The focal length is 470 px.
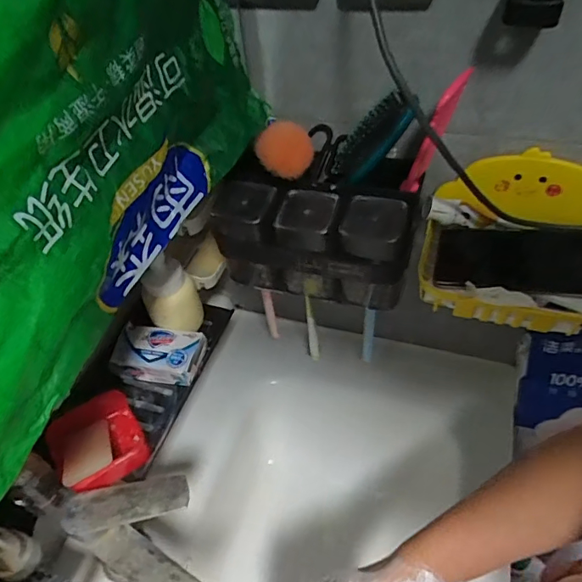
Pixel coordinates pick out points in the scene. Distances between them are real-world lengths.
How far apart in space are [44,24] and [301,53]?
315mm

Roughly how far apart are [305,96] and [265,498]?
0.566m

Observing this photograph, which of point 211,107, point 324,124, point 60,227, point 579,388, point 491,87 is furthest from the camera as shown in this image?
point 579,388

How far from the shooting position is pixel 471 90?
477mm

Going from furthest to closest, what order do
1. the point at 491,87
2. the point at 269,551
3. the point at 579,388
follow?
1. the point at 269,551
2. the point at 579,388
3. the point at 491,87

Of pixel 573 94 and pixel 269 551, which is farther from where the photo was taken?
pixel 269 551

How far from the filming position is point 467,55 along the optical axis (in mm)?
486

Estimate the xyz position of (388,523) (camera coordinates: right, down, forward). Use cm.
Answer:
(14.4, 34.6, 70.2)

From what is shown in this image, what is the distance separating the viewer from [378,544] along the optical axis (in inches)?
27.15

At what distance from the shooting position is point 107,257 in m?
0.315

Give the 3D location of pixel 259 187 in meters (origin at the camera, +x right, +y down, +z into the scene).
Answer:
(-0.035, -0.115, 0.527)

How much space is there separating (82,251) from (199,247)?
0.362m

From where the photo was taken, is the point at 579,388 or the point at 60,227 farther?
the point at 579,388

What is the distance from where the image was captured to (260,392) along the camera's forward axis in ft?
2.450

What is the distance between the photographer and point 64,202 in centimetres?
27.7

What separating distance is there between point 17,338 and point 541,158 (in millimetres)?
497

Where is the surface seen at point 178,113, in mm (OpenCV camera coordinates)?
(-92, -145, 386)

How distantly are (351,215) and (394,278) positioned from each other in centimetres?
8.1

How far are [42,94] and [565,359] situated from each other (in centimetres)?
61.6

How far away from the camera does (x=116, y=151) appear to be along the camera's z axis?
0.323 metres

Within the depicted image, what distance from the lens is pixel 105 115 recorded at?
0.299 metres

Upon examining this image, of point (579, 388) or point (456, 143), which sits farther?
point (579, 388)

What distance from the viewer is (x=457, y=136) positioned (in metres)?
0.505
